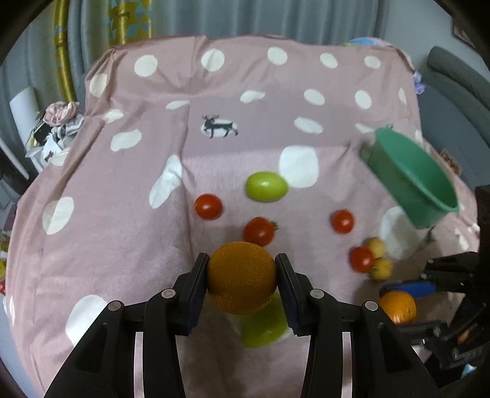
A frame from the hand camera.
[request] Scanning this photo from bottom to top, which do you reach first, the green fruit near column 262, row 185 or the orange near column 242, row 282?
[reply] the orange
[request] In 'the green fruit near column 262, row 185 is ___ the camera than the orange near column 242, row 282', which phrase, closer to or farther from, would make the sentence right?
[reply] farther from
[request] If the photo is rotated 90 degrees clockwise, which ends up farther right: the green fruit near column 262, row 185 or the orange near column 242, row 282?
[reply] the green fruit
